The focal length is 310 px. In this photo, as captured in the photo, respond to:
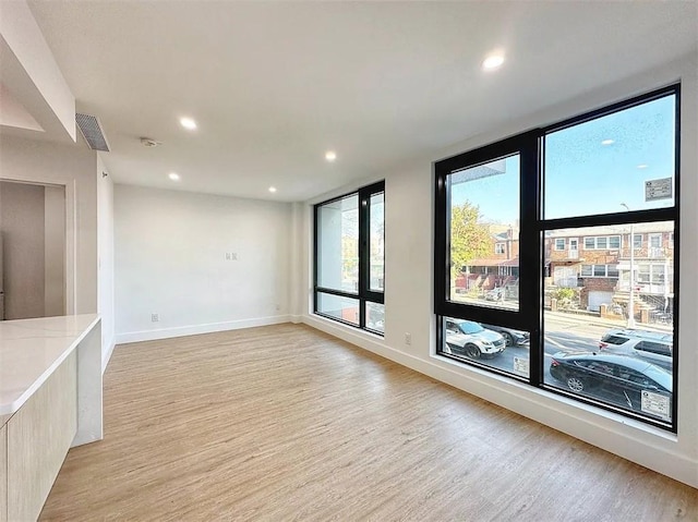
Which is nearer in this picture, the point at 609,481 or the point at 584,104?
the point at 609,481

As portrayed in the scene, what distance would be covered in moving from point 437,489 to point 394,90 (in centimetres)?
260

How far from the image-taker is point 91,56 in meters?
1.82

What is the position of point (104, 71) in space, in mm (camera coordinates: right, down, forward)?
(-1551, -1202, 1970)

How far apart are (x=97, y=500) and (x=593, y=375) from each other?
343 cm

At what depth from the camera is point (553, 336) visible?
105 inches

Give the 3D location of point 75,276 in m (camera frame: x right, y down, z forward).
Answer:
(-2.86, 0.16, 3.25)

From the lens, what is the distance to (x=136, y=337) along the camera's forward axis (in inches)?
198

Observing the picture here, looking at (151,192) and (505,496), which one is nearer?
(505,496)

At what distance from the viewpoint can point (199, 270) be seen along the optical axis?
18.3 ft

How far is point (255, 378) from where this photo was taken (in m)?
3.53

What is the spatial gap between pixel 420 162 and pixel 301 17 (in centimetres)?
246

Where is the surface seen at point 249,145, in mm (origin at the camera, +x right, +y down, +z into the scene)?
(-1044, -1209, 3252)

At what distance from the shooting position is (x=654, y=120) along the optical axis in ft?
6.95

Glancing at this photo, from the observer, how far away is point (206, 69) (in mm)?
1944

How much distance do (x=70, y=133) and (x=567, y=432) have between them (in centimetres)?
448

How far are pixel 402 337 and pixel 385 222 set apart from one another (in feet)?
5.11

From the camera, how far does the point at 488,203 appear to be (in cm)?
318

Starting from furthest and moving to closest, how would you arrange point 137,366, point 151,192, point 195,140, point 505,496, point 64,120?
point 151,192 → point 137,366 → point 195,140 → point 64,120 → point 505,496

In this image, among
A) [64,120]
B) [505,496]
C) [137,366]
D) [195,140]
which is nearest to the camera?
[505,496]

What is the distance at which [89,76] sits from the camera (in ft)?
6.65

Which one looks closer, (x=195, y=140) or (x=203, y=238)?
(x=195, y=140)

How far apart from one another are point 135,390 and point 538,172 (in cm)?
440
